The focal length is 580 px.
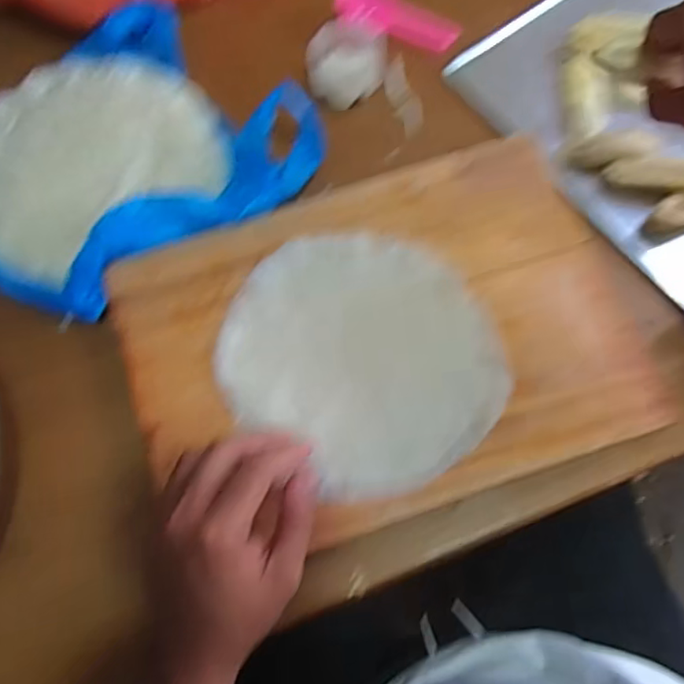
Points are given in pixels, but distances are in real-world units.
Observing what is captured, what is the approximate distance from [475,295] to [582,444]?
5.08 inches

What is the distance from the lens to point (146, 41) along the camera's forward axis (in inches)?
21.27

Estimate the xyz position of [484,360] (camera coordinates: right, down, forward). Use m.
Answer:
(0.103, 0.014, 0.415)

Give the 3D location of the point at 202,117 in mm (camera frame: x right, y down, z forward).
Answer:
(-118, -192, 515)

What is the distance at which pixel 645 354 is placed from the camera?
41.2cm

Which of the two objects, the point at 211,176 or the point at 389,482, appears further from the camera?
the point at 211,176

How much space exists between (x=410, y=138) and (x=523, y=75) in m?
0.123

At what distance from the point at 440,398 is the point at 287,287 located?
13.9 cm

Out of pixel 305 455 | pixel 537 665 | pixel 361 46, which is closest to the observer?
pixel 305 455

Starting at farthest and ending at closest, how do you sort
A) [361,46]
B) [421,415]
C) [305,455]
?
[361,46] > [421,415] > [305,455]

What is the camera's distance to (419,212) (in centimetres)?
45.0

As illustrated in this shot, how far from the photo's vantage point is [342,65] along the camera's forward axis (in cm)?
50.3

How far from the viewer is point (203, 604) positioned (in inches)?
12.36

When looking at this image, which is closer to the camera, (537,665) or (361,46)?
(537,665)

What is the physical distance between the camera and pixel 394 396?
1.353 feet

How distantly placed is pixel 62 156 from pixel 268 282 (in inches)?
8.77

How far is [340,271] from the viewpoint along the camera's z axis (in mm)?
440

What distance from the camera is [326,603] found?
0.382m

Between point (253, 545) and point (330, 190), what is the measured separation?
0.282 m

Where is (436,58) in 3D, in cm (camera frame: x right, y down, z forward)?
(8.6, -25.3, 53.1)

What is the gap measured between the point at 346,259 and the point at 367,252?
0.67 inches

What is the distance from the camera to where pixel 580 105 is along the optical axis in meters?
0.500

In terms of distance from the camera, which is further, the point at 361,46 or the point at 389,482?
the point at 361,46
